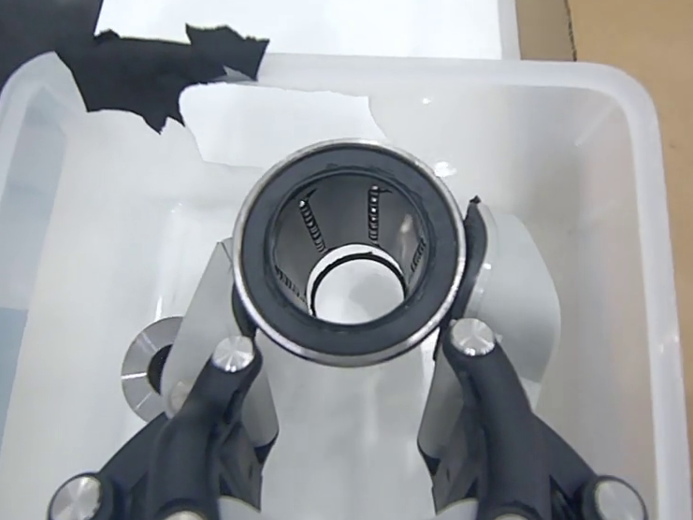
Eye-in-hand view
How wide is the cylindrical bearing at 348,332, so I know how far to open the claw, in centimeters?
5.3

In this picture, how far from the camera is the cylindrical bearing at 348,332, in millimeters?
98

